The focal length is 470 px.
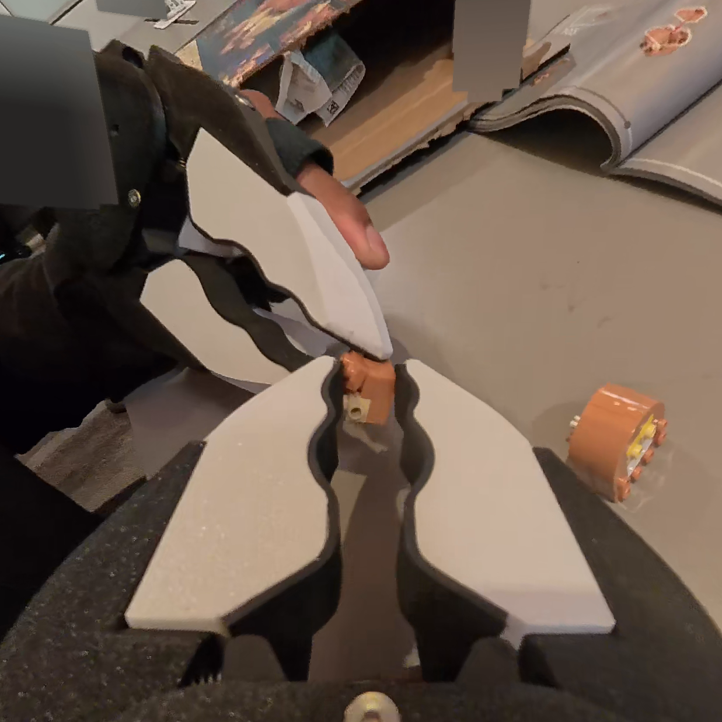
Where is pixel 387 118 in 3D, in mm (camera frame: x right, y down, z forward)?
(24, -196, 403)

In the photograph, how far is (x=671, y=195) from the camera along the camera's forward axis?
0.23 meters

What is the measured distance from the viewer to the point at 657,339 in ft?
0.61

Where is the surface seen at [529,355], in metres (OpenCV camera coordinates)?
(0.077, -0.002, 0.210)

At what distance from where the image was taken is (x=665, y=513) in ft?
0.49

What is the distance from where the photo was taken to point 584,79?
0.25m

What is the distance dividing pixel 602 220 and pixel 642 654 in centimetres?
22.6

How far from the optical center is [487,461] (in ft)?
0.29

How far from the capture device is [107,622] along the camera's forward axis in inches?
2.38

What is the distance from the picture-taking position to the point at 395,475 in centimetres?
20.3

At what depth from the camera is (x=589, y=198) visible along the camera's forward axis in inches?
9.86

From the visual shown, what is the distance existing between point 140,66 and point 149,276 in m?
0.07

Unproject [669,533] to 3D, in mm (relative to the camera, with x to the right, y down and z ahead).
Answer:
(100, 56, 145)

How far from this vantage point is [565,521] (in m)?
0.08
